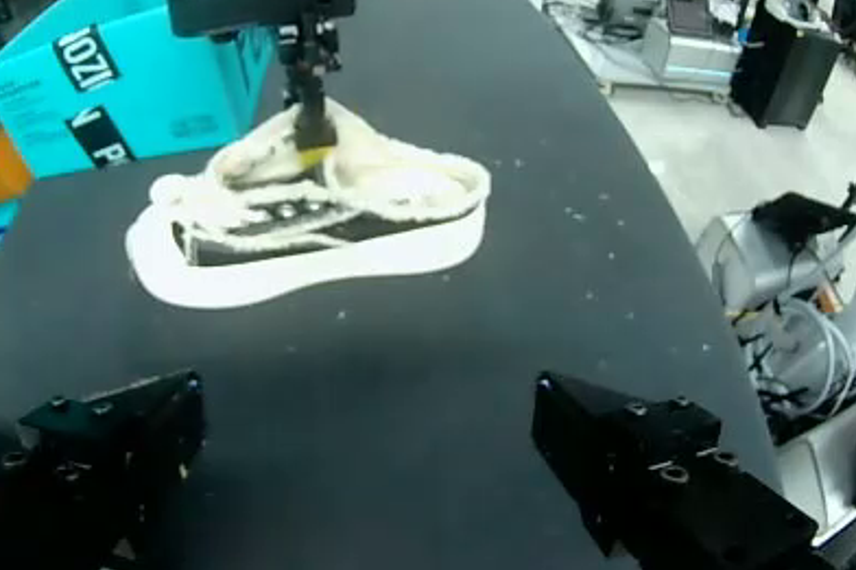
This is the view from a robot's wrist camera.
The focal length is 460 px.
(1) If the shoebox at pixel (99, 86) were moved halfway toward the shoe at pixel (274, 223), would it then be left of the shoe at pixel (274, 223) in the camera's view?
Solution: yes
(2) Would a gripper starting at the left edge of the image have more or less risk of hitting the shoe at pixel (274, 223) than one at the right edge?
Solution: more
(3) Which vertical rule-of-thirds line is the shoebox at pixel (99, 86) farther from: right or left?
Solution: right
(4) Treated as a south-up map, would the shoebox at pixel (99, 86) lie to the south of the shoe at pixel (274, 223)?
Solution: yes
